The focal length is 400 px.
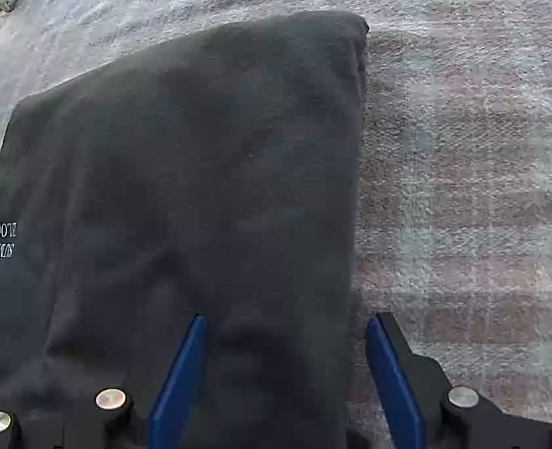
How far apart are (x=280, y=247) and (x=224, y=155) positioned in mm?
41

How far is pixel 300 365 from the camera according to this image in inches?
4.44

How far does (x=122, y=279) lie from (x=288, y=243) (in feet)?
0.213

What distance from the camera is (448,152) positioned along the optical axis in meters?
0.140

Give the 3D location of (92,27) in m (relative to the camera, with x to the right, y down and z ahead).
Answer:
(-0.158, -0.168, 0.290)

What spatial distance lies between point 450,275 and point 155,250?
10.3 cm

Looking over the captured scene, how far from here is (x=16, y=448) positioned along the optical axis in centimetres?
5.9

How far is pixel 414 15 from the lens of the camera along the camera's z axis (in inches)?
6.55

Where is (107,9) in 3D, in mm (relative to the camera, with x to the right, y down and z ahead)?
(-147, -184, 291)

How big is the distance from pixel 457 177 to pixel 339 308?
6.5 cm

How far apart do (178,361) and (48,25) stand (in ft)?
1.354

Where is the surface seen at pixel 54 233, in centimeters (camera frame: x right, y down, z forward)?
(-10.5, 0.4, 17.0)

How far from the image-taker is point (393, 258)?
0.136 meters

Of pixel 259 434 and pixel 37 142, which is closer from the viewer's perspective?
pixel 259 434

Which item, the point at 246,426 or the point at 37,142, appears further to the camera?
the point at 37,142

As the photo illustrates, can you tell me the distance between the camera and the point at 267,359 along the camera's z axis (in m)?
0.117

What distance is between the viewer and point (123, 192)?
0.150 meters

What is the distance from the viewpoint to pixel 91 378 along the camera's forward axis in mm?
137

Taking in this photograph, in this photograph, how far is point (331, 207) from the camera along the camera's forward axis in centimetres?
12.5

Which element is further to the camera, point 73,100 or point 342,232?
point 73,100

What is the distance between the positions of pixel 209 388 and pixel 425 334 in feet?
0.236
